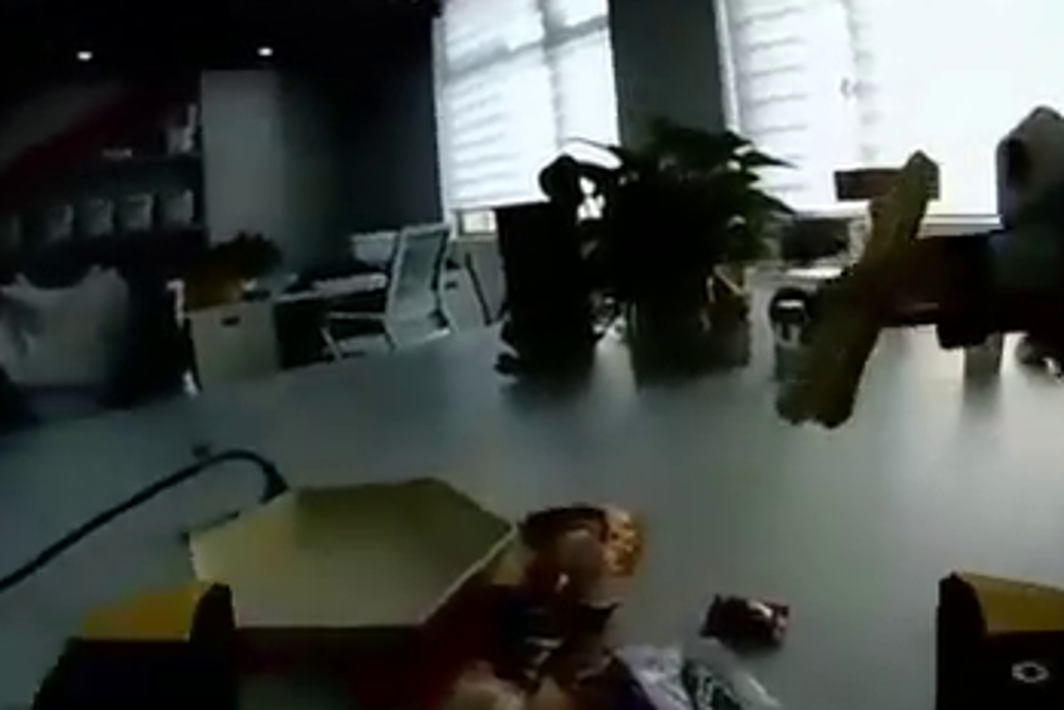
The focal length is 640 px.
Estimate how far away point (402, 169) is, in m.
4.489
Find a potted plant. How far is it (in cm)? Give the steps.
Position in the image: (677, 218)
Opposite edges: (590, 282), (784, 207)
Size in pixels = √((784 - 590)² + (282 - 207)²) = 208 px
Real size ≈ 31.3 cm
Distance = focal length · real size / size in pixels = 640 · 31.3 / 208 = 96.3 cm
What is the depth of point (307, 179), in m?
4.715
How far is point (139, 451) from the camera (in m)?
0.611
